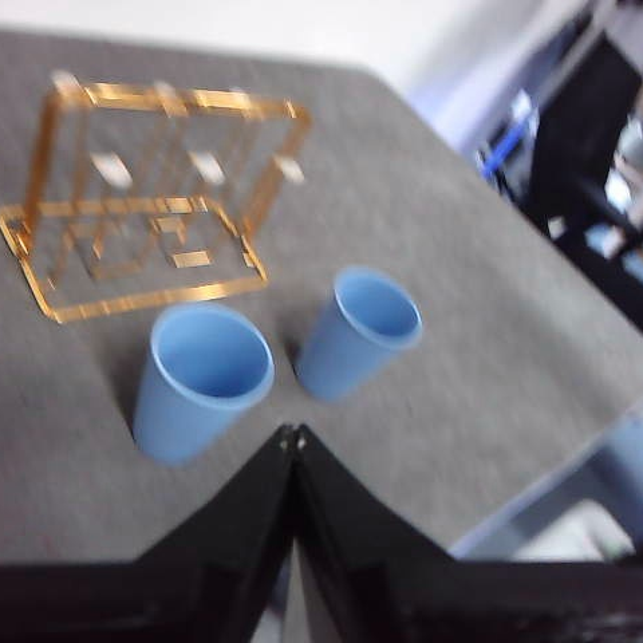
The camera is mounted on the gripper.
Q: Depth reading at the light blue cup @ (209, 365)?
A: 0.452 metres
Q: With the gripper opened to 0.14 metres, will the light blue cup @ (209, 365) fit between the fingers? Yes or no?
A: yes
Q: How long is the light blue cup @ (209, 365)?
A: 0.113 metres
